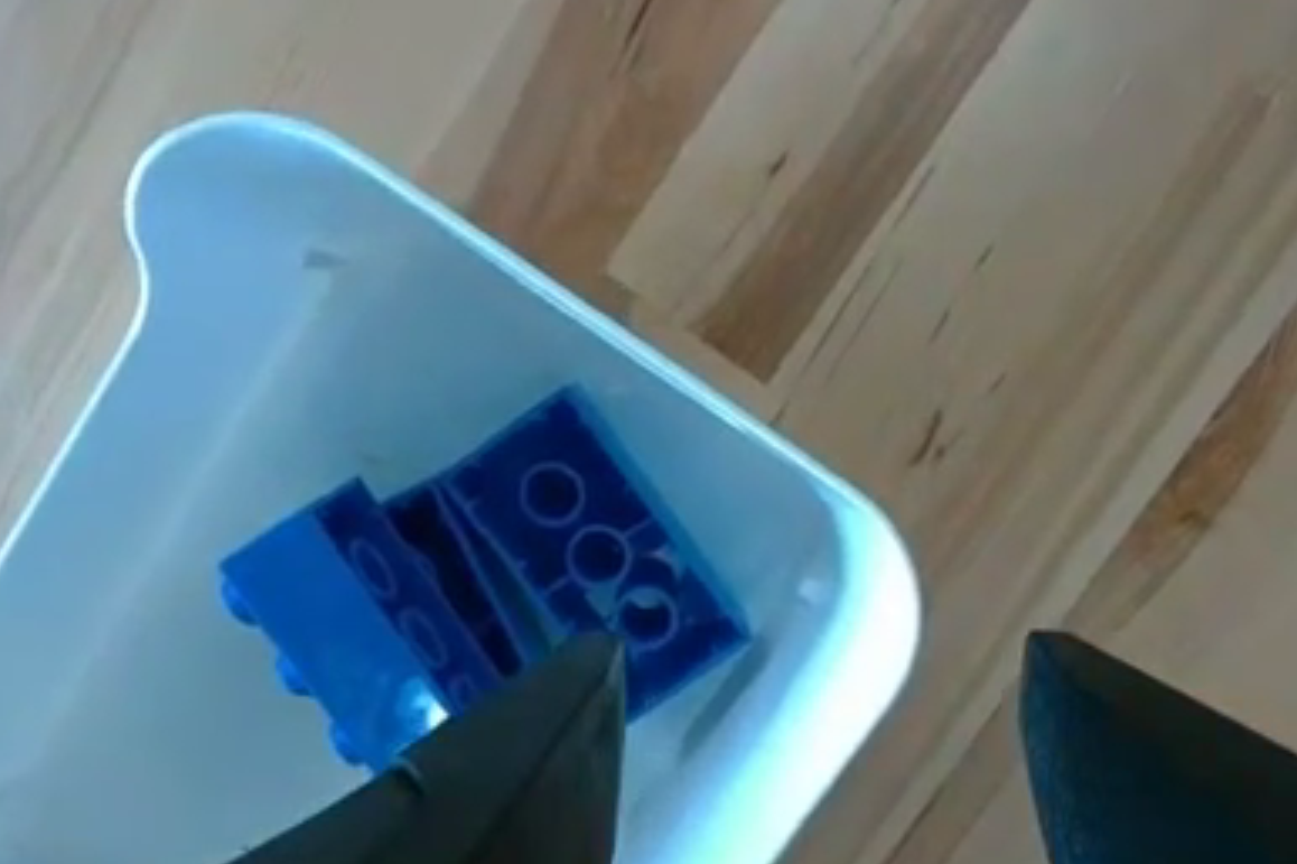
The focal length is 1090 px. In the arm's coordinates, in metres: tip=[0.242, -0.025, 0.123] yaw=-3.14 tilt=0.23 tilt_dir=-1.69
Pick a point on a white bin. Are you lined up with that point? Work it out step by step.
White bin: at (166, 522)
Going straight down, the gripper lands at: (772, 509)
Gap right in the image ~ -0.135 m
Gap up in the image ~ -0.003 m
Image right, in the arm's axes = (cos(yaw), sin(yaw)) = (cos(-3.14), sin(-3.14)) = (-1.000, -0.002)
Image up, in the arm's axes = (-sin(yaw), cos(yaw)) = (0.002, -1.000)
Move = gap right * image right + gap up * image up = -0.135 * (-1.000, -0.002) + (-0.003) * (0.002, -1.000) = (0.135, 0.003) m
Goal = tip + move = (0.242, -0.025) + (0.135, 0.003) = (0.377, -0.022) m
Distance to move = sqrt(0.135**2 + 0.003**2) = 0.135 m
Lined up (within 0.02 m)? 0.135 >= 0.02, so no
